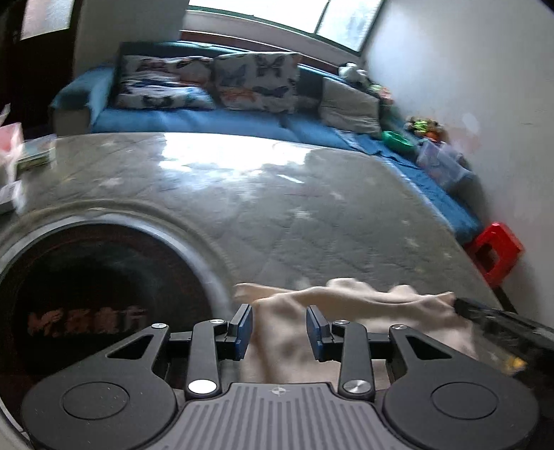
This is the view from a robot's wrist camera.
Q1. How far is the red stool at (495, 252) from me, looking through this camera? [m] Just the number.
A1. 1.376

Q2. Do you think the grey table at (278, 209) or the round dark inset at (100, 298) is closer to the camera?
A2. round dark inset

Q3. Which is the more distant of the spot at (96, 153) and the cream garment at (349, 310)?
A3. spot at (96, 153)

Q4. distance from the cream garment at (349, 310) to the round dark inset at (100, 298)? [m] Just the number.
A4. 0.221

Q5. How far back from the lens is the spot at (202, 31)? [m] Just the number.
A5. 1.879

